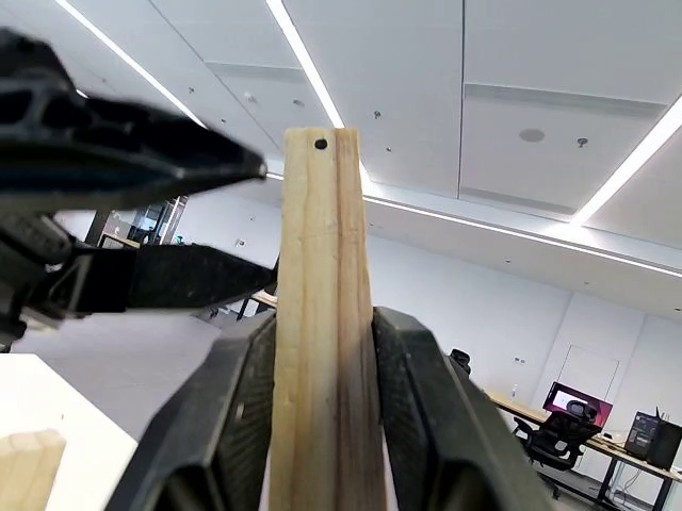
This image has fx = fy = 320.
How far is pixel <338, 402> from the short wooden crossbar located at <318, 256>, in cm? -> 4.4 cm
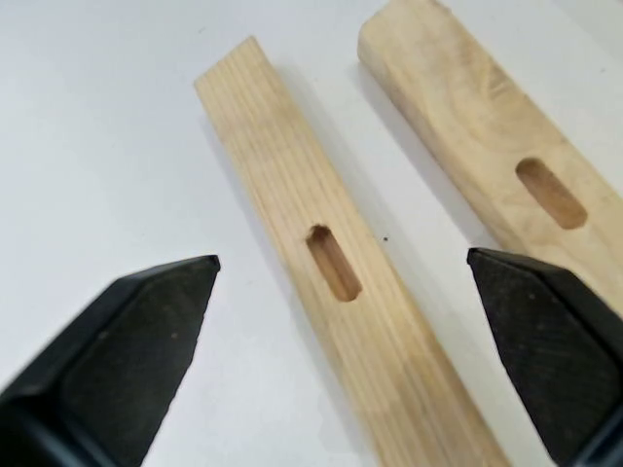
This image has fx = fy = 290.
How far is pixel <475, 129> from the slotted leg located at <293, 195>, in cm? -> 7.9 cm
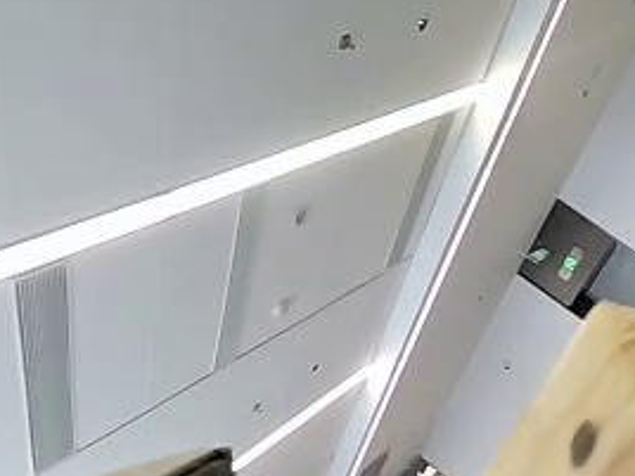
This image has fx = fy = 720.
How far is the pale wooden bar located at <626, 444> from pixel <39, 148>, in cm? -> 206.2 cm
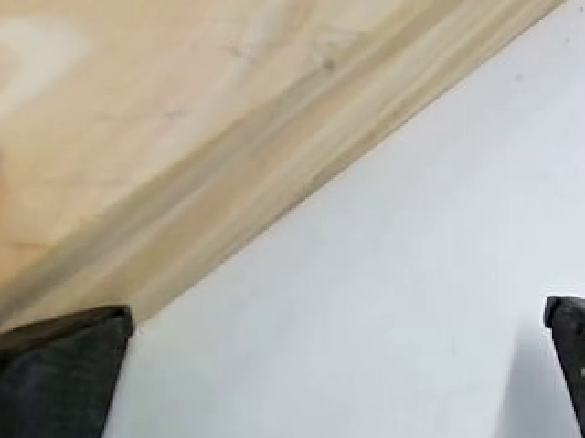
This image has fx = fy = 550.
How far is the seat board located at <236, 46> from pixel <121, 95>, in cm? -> 2.4 cm
